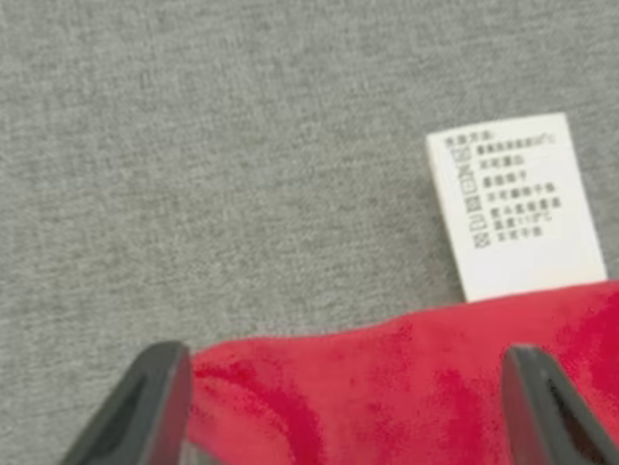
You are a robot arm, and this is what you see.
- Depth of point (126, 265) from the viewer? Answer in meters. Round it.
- 0.15 m
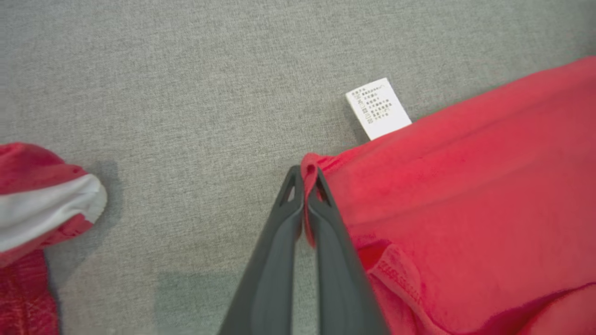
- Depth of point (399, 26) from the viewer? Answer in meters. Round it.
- 0.16 m
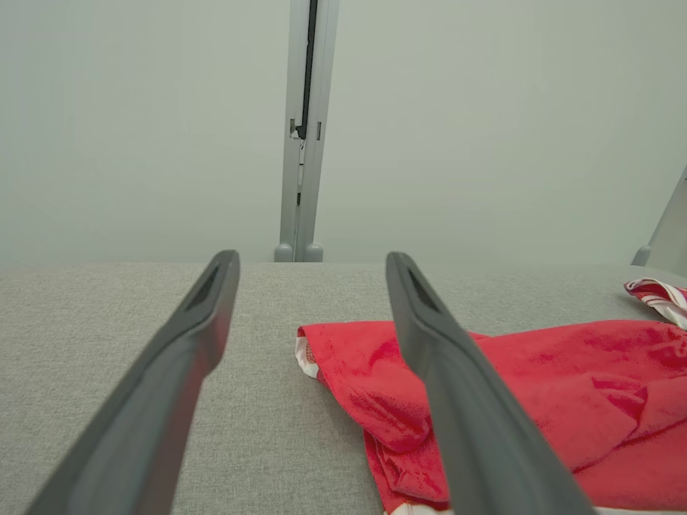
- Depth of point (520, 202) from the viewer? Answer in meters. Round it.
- 0.90 m
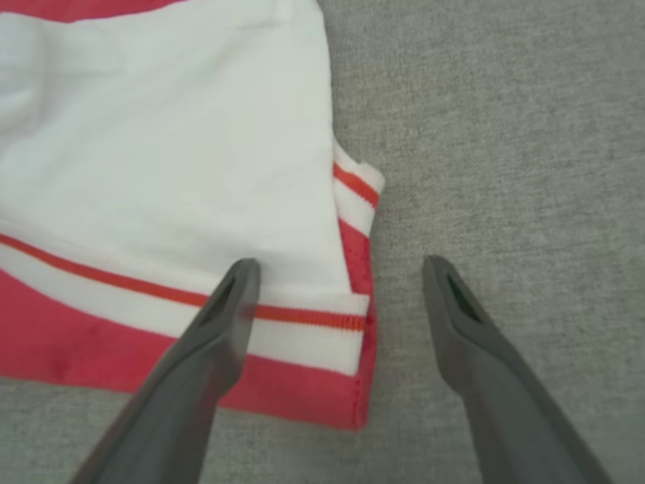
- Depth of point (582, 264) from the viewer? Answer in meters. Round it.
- 0.10 m
